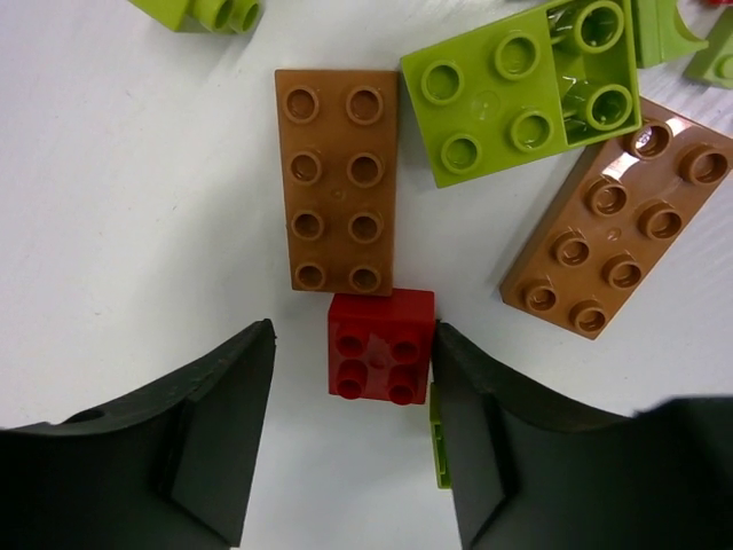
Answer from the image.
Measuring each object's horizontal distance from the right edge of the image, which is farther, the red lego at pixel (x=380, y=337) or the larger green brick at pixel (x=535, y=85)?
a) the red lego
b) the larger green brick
a)
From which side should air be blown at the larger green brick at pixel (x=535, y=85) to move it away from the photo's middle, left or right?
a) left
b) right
a)
